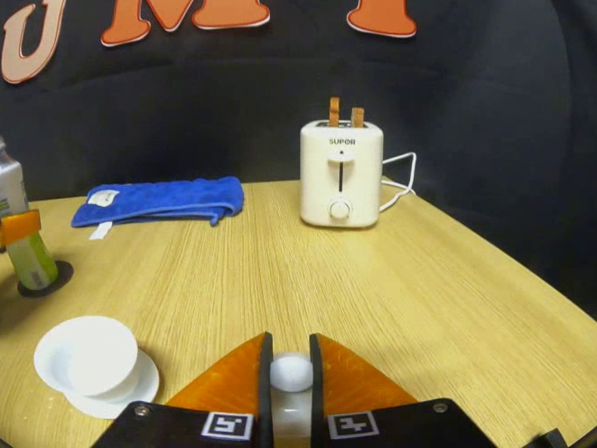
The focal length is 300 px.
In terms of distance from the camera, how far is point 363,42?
485 millimetres

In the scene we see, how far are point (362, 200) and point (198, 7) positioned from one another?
1.746ft

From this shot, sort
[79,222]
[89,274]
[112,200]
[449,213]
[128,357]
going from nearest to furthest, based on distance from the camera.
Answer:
[128,357]
[89,274]
[79,222]
[112,200]
[449,213]

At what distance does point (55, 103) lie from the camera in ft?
1.413

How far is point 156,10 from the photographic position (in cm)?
37.5

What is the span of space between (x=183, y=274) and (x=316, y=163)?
24.7 centimetres

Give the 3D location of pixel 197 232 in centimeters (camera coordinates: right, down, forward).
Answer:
(-15.6, 1.6, 42.7)

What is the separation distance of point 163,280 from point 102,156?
0.454m

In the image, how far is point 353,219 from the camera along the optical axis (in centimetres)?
42.6

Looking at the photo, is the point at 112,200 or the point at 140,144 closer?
the point at 112,200

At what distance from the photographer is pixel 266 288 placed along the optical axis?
0.299 meters

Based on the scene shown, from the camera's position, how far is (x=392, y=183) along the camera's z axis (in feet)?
2.078

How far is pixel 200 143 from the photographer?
57.1 centimetres

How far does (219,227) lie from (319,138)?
0.711 ft

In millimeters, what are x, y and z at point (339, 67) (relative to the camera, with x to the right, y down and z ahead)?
(89, -367, 515)

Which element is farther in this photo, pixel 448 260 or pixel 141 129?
pixel 141 129

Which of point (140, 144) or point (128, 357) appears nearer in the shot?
point (128, 357)

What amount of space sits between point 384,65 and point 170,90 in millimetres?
460

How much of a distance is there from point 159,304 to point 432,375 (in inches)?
10.26

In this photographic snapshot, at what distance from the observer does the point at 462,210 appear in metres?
0.663

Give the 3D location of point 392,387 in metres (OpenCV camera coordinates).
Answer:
(0.036, 0.070, 0.089)

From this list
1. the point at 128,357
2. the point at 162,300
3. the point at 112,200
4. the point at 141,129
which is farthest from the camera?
the point at 141,129

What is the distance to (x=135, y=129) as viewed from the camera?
524 mm
